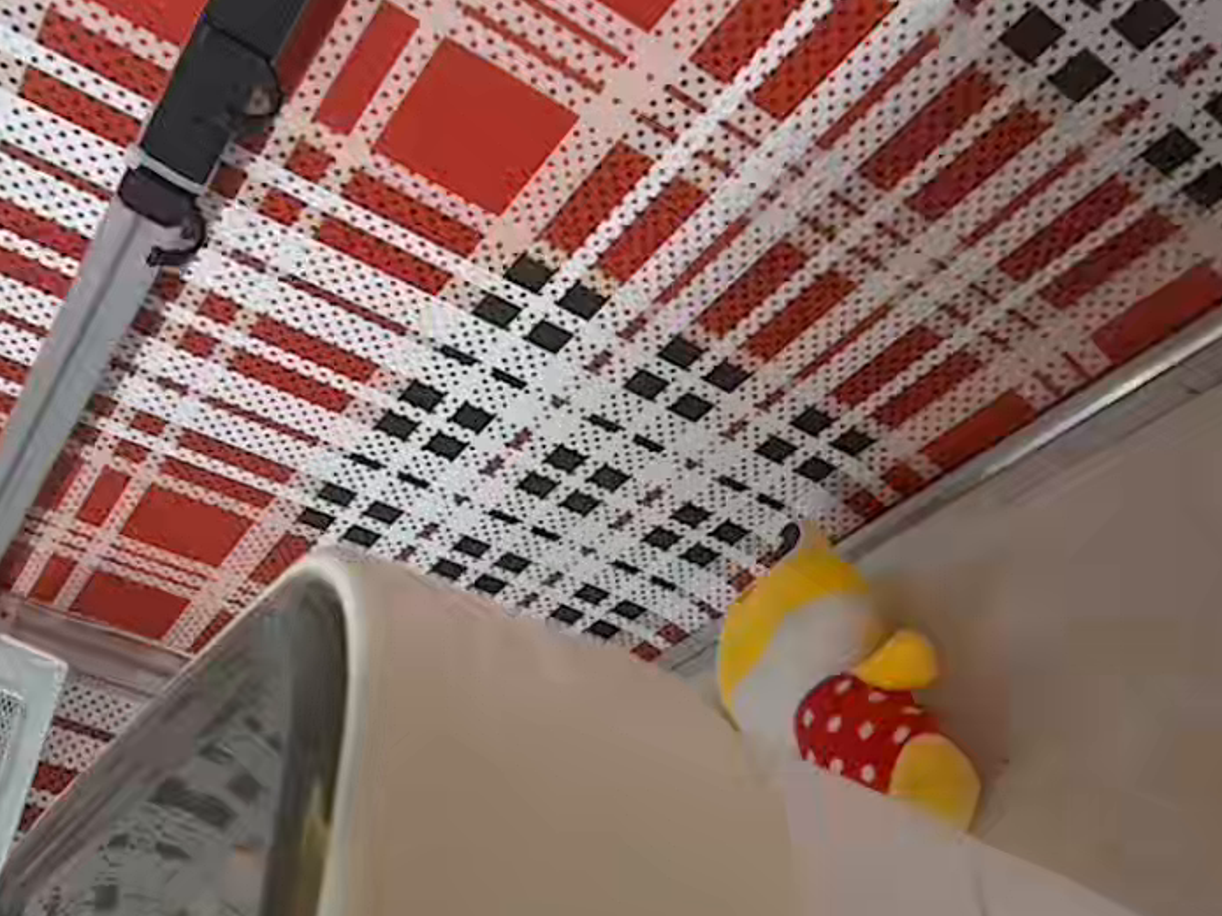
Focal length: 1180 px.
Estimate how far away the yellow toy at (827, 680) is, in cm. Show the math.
Actual size ~ 16.2 cm
Edge pixels: (740, 594), (970, 820)
Apparent size = sqrt((970 - 740)**2 + (820 - 594)**2) = 322 px
Depth = focal length * actual size / apparent size = 1180 * 16.2 / 322 = 59.4 cm
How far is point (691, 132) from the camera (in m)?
0.54
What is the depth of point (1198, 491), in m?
0.55
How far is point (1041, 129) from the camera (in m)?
0.54
